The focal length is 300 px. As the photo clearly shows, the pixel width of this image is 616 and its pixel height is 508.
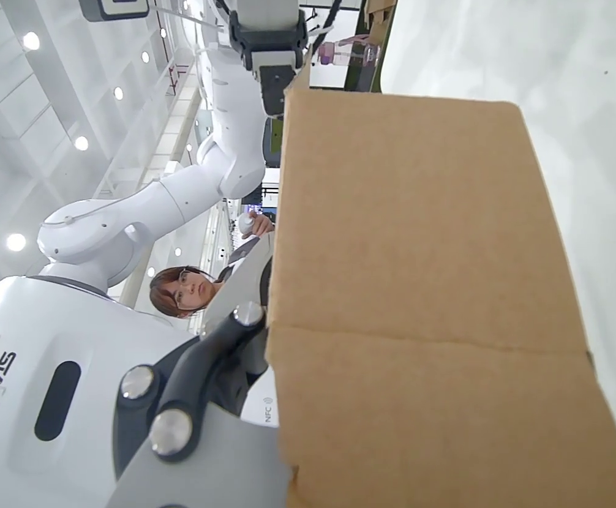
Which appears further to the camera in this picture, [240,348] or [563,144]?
[563,144]

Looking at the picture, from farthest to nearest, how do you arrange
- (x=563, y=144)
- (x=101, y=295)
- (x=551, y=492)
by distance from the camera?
(x=101, y=295) > (x=563, y=144) > (x=551, y=492)

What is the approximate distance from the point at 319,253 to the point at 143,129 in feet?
22.143

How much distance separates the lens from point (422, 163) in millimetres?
86

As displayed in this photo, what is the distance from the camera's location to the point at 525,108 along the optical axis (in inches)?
8.29

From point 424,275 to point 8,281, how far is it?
47.7 centimetres

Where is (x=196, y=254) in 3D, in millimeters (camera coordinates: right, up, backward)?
(-2256, -15, -5664)

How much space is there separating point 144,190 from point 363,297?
47.7 centimetres

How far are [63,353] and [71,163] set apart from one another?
5.490 meters

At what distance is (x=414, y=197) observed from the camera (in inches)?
3.18

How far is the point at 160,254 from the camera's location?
5420mm

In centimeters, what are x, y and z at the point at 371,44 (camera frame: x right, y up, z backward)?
(18.3, 61.4, -79.8)

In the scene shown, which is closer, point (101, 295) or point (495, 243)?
point (495, 243)

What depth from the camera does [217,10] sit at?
22.2 cm

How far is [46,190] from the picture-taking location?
3.729m

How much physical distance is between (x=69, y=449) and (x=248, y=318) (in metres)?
0.312

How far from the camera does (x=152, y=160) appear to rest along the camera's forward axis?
559.5 centimetres

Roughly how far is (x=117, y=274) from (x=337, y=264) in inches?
19.65

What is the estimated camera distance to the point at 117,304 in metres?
0.368

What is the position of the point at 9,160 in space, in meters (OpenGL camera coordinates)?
(-4.010, 1.238, -3.372)

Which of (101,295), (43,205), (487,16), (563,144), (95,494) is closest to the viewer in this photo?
(563,144)

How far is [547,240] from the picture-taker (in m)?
0.078

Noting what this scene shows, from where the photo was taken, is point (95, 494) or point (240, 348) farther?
point (95, 494)
